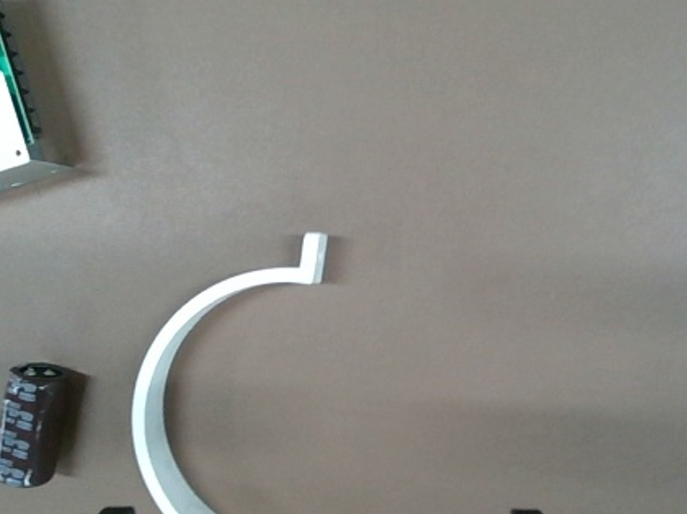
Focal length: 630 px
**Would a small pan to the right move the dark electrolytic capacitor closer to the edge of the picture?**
yes

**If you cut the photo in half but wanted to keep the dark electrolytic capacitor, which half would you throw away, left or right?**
right

